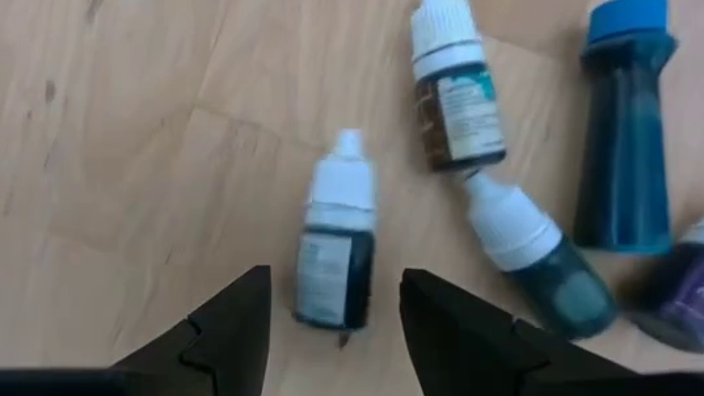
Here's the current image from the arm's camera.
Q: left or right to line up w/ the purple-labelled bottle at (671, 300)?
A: Right
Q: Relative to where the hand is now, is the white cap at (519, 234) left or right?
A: Right
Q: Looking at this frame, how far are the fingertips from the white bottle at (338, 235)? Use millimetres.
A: ~16 mm
